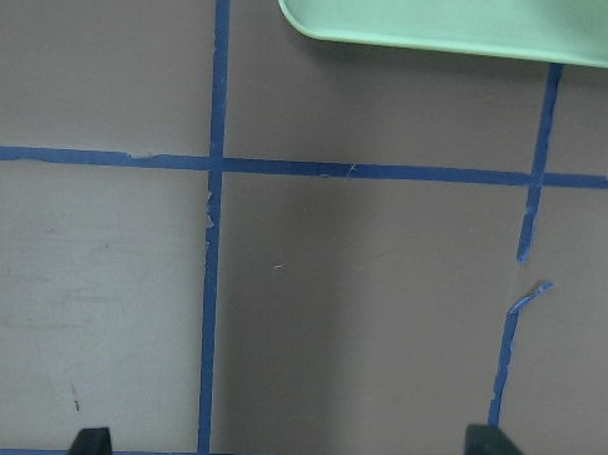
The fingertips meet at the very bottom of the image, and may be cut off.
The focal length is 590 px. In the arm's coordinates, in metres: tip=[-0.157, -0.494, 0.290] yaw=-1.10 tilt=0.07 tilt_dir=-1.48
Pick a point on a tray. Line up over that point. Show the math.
Tray: pixel (460, 31)
Spot straight below the gripper: (244, 262)
Gap right in the image ≈ 0.153 m
Gap up in the image ≈ 0.159 m
Image right, in the arm's axes = (cos(yaw), sin(yaw)) = (cos(-1.10), sin(-1.10)) = (0.454, -0.891)
Image up, in the arm's axes = (-sin(yaw), cos(yaw)) = (0.891, 0.454)
Move = gap right × image right + gap up × image up = 0.153 × (0.454, -0.891) + 0.159 × (0.891, 0.454) = (0.211, -0.064) m
Goal = tip + move = (-0.157, -0.494) + (0.211, -0.064) = (0.054, -0.558) m
Length of the move = √(0.211² + (-0.064)²) = 0.220 m
Already lined up (within 0.02 m)? 0.220 ≥ 0.02, so no
